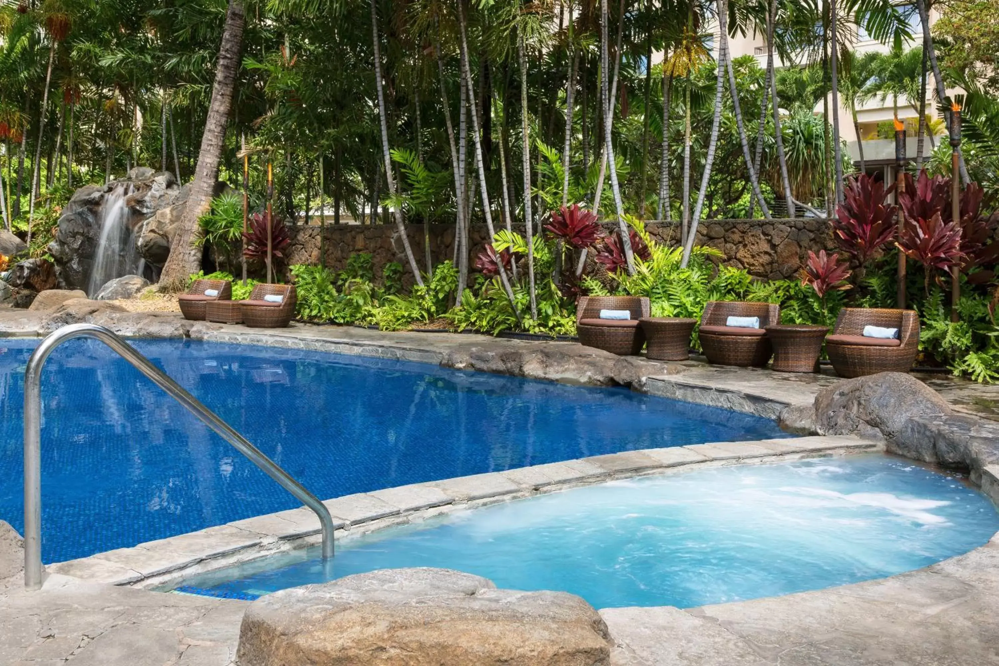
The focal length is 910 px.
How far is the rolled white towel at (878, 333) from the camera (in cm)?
855.5
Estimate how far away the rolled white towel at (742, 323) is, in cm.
969.5
